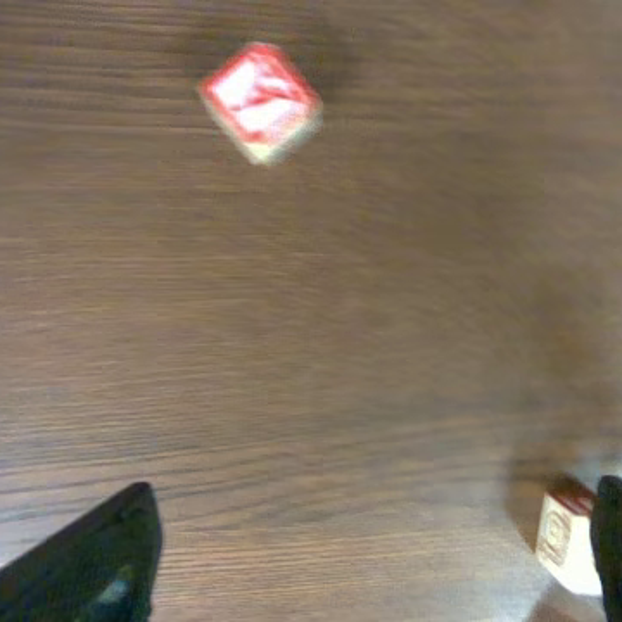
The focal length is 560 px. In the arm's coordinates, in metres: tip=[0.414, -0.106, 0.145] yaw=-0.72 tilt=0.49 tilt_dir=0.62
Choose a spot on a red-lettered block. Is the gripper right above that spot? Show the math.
Red-lettered block: pixel (261, 101)
Going straight down, the gripper lands at: (333, 396)
Offset right in the picture ≈ -0.031 m
Offset up in the picture ≈ 0.115 m
Picture right, in the arm's axes = (cos(yaw), sin(yaw)) = (cos(-0.72), sin(-0.72)) = (0.752, -0.659)
Picture up, in the arm's axes = (-sin(yaw), cos(yaw)) = (0.659, 0.752)
Move = offset right * picture right + offset up * picture up = -0.031 * (0.752, -0.659) + 0.115 * (0.659, 0.752) = (0.052, 0.107) m
Goal = tip + move = (0.414, -0.106) + (0.052, 0.107) = (0.466, 0.001) m
Distance to move = sqrt(0.052^2 + 0.107^2) = 0.119 m
Lined up (within 0.02 m)? 0.119 >= 0.02, so no
